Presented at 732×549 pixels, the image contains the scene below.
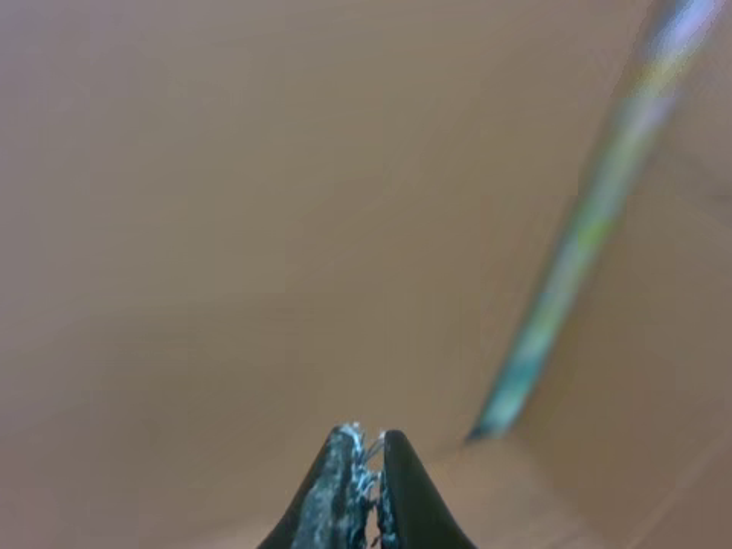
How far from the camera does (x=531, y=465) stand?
26.63 inches

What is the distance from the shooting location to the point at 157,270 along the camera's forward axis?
0.357 m

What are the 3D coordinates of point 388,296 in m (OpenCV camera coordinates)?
(0.021, 0.021, 0.474)

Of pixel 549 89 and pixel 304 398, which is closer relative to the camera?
pixel 549 89

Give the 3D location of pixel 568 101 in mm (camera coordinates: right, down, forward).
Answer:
(181, -155, 436)

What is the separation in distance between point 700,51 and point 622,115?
81 mm

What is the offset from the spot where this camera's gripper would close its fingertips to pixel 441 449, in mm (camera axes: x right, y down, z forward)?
(102, 207, 587)

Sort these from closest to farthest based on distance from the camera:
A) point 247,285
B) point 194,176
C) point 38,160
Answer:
1. point 38,160
2. point 194,176
3. point 247,285

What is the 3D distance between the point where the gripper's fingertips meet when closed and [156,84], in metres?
0.274

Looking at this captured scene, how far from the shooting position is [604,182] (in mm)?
525

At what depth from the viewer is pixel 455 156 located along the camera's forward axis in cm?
41.4

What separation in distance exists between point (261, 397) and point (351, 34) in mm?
325

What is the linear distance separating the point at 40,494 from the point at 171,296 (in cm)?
21.8

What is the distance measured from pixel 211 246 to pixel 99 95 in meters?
0.121

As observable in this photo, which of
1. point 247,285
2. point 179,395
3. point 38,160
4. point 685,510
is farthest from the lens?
point 685,510

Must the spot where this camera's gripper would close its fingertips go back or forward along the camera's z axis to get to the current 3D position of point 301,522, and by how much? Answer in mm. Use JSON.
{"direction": "back", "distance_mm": 33}

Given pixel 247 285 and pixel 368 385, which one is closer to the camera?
pixel 247 285

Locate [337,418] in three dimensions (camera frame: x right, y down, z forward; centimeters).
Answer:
(-3.0, 15.7, 54.3)

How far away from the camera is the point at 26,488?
41.1 cm

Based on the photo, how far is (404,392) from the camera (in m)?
0.575

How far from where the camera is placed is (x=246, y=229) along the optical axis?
366 mm

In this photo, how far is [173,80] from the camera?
293 mm

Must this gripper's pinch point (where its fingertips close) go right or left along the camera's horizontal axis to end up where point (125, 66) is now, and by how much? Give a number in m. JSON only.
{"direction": "left", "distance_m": 0.137}

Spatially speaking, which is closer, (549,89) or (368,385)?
(549,89)

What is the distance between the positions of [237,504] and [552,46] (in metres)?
0.546

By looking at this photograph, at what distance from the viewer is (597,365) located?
60.3 cm

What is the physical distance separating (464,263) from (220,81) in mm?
291
